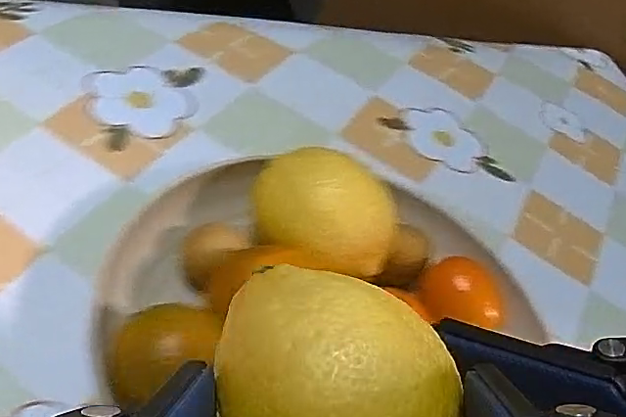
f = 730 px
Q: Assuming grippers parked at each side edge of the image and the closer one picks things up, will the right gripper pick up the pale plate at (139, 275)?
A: no
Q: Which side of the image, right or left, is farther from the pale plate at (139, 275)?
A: right
